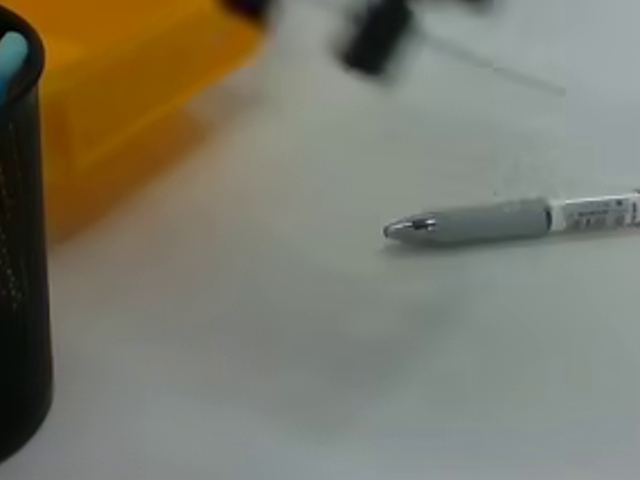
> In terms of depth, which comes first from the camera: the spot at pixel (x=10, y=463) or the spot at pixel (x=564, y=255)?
The spot at pixel (x=10, y=463) sits closer.
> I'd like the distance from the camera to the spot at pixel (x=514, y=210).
About 459 mm.
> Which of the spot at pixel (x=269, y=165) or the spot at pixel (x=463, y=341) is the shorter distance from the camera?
The spot at pixel (x=463, y=341).
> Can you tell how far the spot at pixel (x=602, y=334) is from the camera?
Maybe 421 mm.
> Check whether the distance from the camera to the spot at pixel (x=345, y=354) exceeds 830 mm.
No
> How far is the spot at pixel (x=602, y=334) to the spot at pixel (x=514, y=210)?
Roughly 58 mm.
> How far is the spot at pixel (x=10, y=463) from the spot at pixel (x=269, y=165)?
Straight line: 172 mm.
